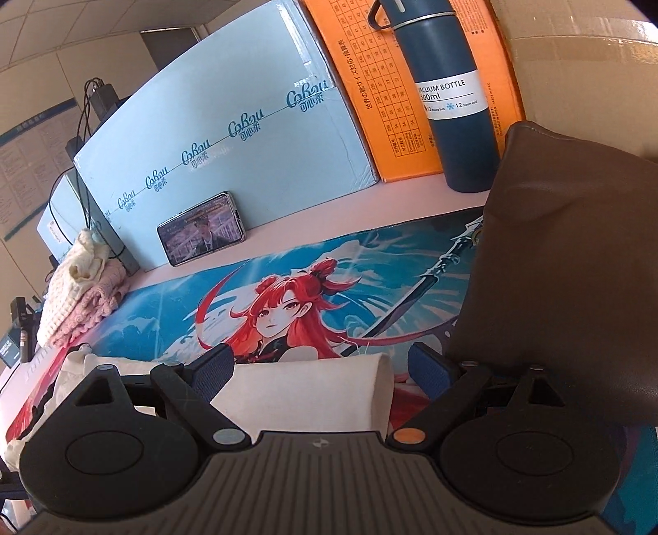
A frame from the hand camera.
the blue vacuum bottle located at <448, 99> camera depth:
23.3 centimeters
sensor-to-phone located at <202, 235> distance:
44.8 centimeters
Euclidean the surface at <511, 342>–the phone located at <202, 235>:
43.9 centimeters
Euclidean the brown leather bag located at <568, 267>–the blue vacuum bottle located at <448, 99>:
20.4 centimeters
distance from the surface at <167, 89> to the surface at <576, 192>:
46.1 centimeters
distance camera to the brown leather bag located at <568, 267>:
10.7 centimeters
Euclidean the surface at <404, 481>–the surface at <167, 431>:
4.9 centimeters
